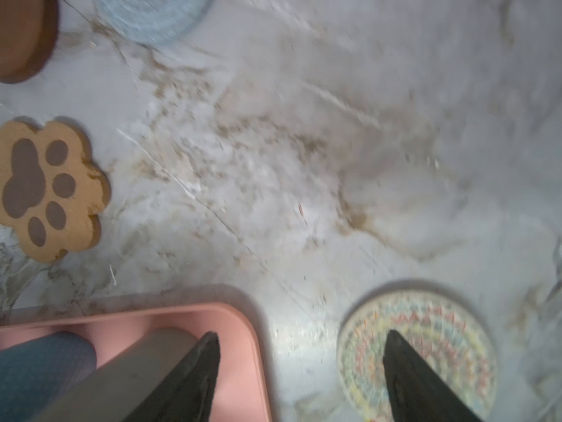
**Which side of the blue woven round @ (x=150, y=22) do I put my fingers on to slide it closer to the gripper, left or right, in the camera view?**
Left

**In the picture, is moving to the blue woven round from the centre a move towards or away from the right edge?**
Away from

